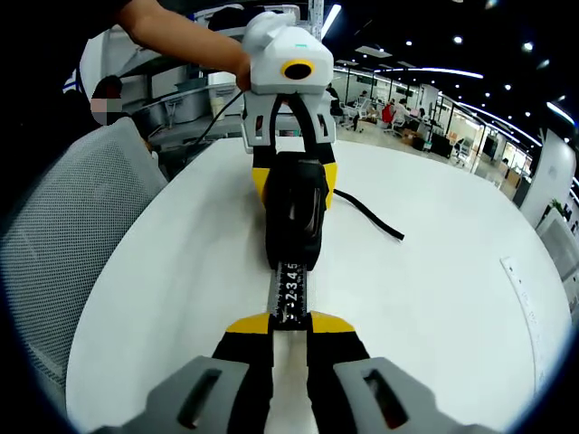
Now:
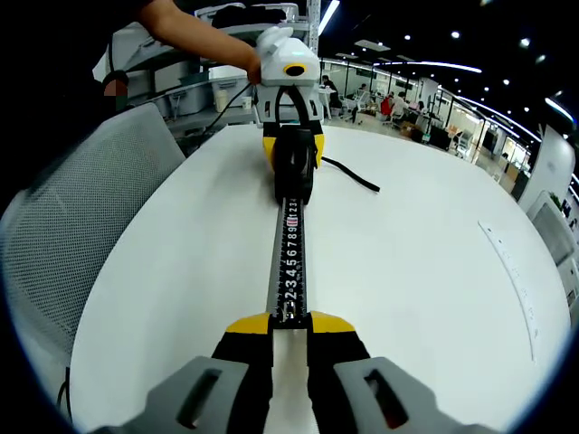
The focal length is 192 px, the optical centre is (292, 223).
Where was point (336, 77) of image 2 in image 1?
[337, 84]
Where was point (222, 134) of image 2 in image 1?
[213, 149]
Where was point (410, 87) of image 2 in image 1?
[410, 93]
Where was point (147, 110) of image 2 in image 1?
[123, 127]
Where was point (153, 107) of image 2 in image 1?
[129, 123]
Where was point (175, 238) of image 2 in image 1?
[148, 307]
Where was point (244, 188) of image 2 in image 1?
[232, 235]
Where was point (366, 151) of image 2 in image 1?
[380, 173]
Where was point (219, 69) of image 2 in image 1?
[217, 75]
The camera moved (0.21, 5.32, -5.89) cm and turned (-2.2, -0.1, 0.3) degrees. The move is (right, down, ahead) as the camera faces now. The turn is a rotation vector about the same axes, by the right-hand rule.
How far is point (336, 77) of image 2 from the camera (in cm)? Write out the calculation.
Match in image 1: (337, 84)
Lens distortion: too large to triangulate
Estimated depth ≈ 455.7 cm
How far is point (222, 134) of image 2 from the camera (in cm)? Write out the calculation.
Match in image 1: (213, 149)
Lens distortion: too large to triangulate
Estimated depth ≈ 46.0 cm
